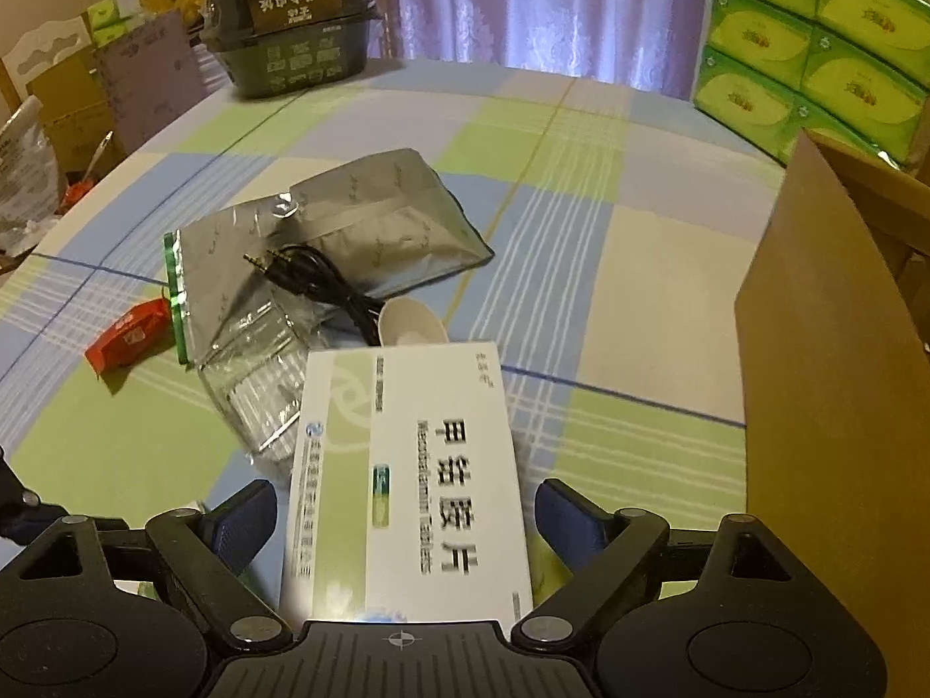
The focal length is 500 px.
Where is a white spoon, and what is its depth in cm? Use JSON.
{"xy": [408, 320], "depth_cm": 25.4}
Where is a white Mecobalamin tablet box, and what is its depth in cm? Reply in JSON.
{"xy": [408, 472], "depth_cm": 13.1}
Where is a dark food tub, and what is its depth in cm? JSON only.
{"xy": [289, 20], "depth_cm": 43.7}
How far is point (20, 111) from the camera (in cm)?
73.7
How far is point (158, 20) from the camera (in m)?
0.930
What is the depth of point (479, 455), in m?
0.133
